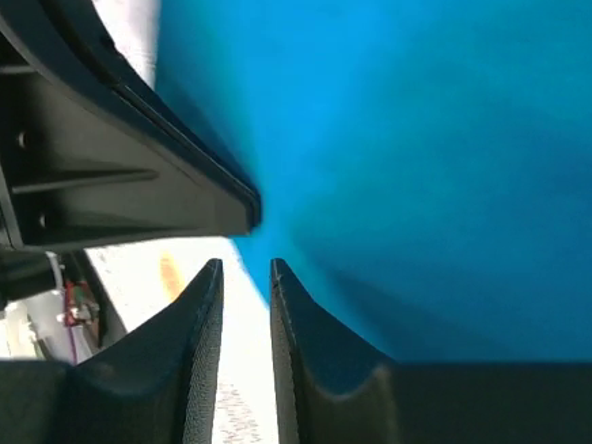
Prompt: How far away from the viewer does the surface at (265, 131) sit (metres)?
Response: 0.172 metres

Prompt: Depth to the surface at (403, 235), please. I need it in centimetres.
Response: 13.8 centimetres

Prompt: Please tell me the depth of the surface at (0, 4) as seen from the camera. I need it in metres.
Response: 0.143 metres

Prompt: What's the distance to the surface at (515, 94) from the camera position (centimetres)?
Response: 10.8 centimetres

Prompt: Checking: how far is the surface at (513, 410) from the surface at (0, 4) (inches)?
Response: 6.4 inches

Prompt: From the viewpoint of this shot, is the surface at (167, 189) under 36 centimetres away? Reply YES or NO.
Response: YES

